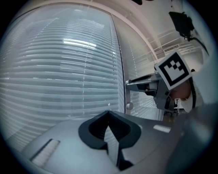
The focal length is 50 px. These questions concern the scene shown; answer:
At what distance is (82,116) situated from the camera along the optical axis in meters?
0.124

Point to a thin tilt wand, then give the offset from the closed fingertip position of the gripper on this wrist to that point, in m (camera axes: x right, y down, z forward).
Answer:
[113, 51], offset (0.016, -0.212, 0.091)

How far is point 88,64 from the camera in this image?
14.1cm

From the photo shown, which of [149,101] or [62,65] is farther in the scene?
[149,101]

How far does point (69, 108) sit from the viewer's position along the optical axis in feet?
0.327

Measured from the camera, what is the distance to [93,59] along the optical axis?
0.150 meters

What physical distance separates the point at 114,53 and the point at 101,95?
0.606 ft

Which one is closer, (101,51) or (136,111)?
(101,51)

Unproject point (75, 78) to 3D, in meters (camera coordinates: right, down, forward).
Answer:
(-0.084, -0.021, 0.117)

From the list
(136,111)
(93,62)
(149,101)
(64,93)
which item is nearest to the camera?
(64,93)

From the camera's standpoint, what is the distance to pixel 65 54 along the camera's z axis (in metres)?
0.106

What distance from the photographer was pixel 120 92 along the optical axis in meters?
0.194

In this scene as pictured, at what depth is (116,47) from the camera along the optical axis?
21.5 centimetres

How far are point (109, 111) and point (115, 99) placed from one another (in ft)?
0.287

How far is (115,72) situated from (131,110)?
0.632 ft

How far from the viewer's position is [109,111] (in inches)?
3.85

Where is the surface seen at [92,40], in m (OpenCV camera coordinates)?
(-0.060, -0.183, 0.156)

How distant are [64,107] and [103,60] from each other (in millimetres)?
181
